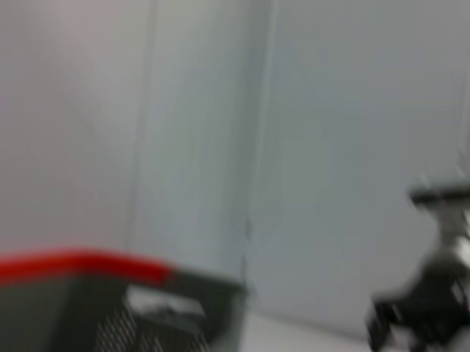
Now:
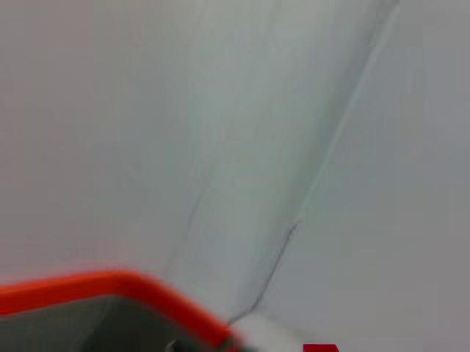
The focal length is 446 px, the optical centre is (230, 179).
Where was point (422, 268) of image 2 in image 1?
[367, 204]
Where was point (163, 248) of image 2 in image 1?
[122, 228]
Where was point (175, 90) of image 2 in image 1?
[81, 94]
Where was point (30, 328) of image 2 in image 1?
[19, 289]
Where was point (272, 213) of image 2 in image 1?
[225, 199]
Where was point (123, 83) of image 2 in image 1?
[34, 91]
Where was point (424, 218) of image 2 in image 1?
[353, 162]
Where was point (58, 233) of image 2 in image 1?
[19, 210]
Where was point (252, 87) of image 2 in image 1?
[153, 87]
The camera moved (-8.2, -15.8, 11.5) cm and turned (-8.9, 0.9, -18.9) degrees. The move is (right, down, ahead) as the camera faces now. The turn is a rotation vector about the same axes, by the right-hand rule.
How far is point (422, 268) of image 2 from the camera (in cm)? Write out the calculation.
Same point in image 1: (367, 204)
Lens distortion: small
With the camera's turn undone = (367, 204) rotated by (8.9, -0.9, 18.9) degrees = (355, 178)
Parallax in y = 178 − 268 = -90 px
Pixels from centre = 178 − 179 = -1 px
Depth = (focal length × move down − pixels from centre × move ahead) / parallax = (446 × (-15.8) − (-1) × 11.5) / (-90) = (-7046.8 − (-11.5)) / (-90) = -7035.3 / (-90) = 78.2 cm
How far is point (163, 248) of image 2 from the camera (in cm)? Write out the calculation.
Same point in image 1: (122, 228)
Lens distortion: small
With the camera's turn undone = (122, 228) rotated by (8.9, -0.9, 18.9) degrees = (116, 121)
Parallax in y = 121 − 248 = -127 px
Pixels from centre = 121 − 179 = -58 px
Depth = (focal length × move down − pixels from centre × move ahead) / parallax = (446 × (-15.8) − (-58) × 11.5) / (-127) = (-7046.8 − (-667)) / (-127) = -6379.8 / (-127) = 50.2 cm
